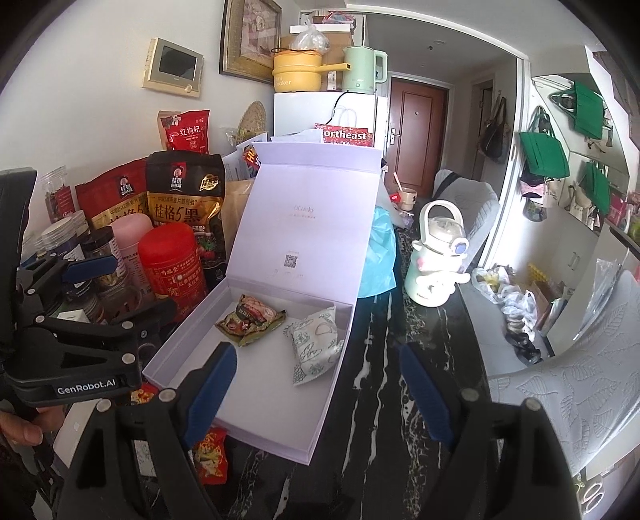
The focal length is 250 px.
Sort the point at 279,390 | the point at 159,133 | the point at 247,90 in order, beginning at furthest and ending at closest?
the point at 247,90, the point at 159,133, the point at 279,390

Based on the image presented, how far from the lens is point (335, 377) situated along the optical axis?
0.259 m

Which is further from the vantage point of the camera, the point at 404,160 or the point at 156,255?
the point at 404,160

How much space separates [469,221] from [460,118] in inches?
125.87

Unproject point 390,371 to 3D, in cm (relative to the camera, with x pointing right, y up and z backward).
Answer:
(10.6, -13.7, -32.8)

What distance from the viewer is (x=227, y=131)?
742 millimetres

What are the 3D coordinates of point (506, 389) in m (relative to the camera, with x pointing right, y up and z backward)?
(0.588, -0.348, -0.536)

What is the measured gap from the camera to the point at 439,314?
427mm

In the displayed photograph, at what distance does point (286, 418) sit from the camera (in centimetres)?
26.4

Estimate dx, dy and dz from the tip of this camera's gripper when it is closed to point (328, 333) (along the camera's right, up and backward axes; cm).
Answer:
(1.3, -3.4, -17.4)

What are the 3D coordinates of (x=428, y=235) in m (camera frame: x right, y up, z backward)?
(0.187, 0.069, -0.380)

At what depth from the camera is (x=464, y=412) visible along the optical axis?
0.203ft

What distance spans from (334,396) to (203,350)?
0.679 ft

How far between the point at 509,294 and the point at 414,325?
173.7 cm

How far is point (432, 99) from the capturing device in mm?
2747

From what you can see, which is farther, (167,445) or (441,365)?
(441,365)

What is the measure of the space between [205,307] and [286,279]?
137mm

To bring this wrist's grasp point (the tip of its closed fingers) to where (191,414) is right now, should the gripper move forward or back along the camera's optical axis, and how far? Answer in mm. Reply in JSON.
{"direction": "back", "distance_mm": 65}

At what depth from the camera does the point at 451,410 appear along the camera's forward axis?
0.064m

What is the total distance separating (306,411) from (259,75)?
1.185 meters

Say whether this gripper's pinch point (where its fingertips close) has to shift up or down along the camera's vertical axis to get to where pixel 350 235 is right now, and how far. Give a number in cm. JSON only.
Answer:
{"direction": "up", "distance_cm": 10.0}

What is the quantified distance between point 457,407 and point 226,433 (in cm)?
25.2

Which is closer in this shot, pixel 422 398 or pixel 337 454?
pixel 422 398

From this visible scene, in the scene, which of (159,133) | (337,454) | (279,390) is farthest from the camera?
(159,133)

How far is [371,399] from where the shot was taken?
0.956 ft

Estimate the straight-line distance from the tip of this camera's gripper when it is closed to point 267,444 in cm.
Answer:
16.6

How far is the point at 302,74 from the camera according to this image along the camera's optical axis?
79.0cm
